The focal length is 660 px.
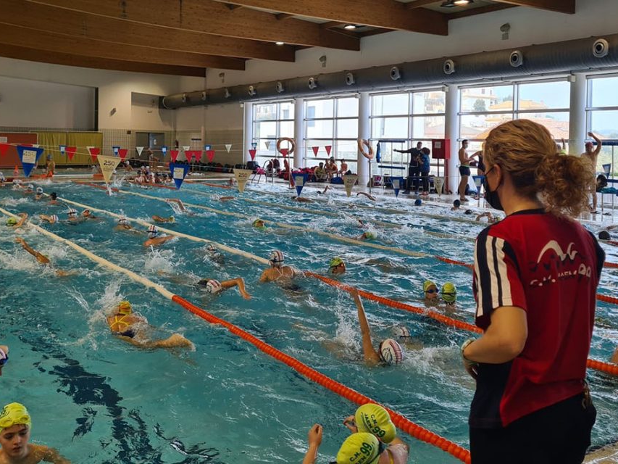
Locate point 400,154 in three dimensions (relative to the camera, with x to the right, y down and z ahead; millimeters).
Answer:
(3221, -2718, 23194)

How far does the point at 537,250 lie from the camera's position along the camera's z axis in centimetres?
148

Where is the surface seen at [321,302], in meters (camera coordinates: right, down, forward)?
(0.13, 0.74, 6.95)

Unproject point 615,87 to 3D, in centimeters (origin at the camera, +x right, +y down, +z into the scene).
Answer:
(728, -344, 1543)

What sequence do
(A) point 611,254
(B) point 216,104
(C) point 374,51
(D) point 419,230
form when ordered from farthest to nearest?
(B) point 216,104, (C) point 374,51, (D) point 419,230, (A) point 611,254

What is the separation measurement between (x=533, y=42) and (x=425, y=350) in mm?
12311

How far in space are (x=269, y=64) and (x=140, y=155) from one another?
8610 mm

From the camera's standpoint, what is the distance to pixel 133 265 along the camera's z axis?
8.67 meters

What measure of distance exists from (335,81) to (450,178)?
183 inches

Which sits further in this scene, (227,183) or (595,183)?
(227,183)

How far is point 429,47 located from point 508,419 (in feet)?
59.4

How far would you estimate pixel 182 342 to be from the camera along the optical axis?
5.49 metres

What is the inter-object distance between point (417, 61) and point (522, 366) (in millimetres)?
17468

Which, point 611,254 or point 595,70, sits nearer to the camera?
point 611,254

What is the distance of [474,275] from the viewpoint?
1543 mm

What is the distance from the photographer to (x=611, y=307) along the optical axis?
22.4 ft

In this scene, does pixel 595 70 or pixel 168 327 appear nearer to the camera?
pixel 168 327

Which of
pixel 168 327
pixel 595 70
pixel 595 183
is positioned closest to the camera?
pixel 595 183

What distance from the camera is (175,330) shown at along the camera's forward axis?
601cm

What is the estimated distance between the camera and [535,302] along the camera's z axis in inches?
59.0

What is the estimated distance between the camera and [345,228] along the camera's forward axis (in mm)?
12123

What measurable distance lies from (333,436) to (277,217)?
992 cm

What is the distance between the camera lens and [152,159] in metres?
31.7
